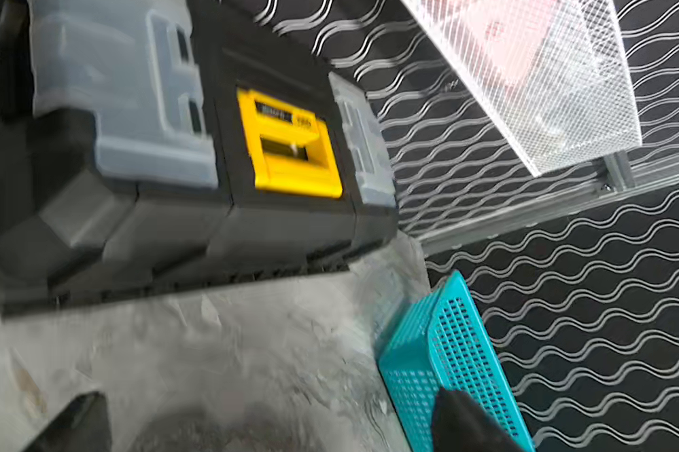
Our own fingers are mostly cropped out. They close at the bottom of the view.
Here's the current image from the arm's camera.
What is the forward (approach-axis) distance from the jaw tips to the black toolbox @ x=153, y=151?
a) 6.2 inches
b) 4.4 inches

a

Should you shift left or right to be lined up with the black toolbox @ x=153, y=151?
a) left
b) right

a

